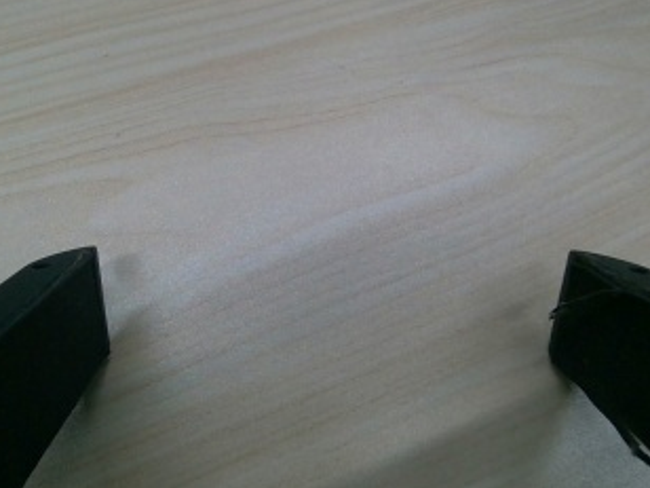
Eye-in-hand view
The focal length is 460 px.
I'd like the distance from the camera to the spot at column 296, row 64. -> 14 cm.
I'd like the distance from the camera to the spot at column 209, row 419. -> 10 cm.
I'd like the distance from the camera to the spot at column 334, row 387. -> 10 cm.
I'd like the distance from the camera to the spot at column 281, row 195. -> 12 cm.
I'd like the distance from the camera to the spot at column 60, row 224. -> 11 cm.
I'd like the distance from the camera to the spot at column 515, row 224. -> 12 cm.
